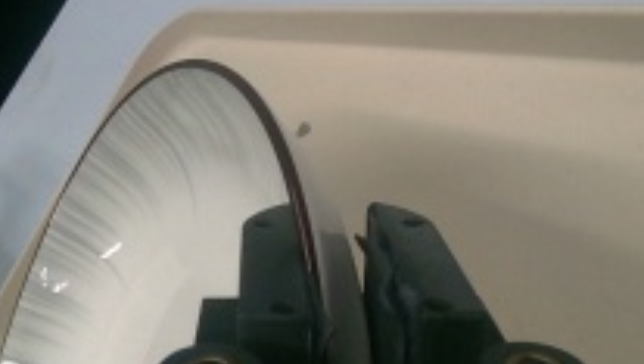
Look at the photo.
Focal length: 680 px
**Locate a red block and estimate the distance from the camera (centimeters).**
No red block in view

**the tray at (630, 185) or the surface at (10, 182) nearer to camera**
The tray at (630, 185)

